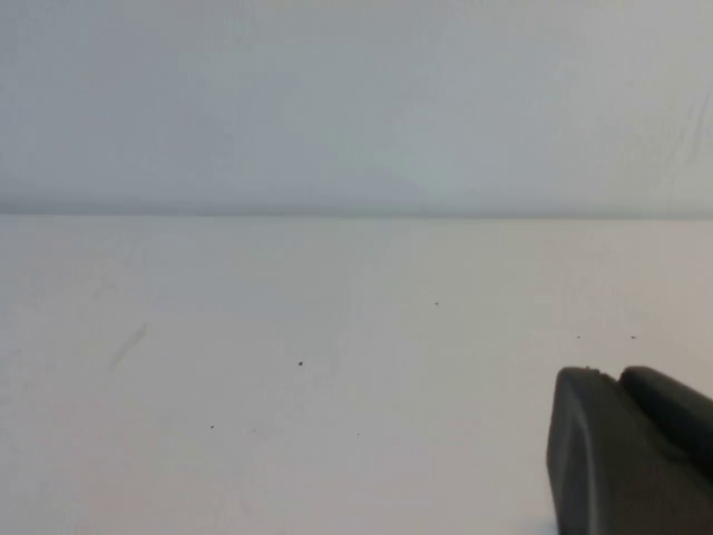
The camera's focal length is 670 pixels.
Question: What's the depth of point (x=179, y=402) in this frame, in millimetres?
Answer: about 454mm

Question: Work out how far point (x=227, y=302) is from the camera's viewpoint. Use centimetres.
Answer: about 58.8cm

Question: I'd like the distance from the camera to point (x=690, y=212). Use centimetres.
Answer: about 73.4cm

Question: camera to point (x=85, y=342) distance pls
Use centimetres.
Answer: about 52.8cm

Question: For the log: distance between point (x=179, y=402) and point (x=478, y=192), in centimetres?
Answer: about 41.6cm

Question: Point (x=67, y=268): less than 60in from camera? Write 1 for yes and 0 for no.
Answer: 1

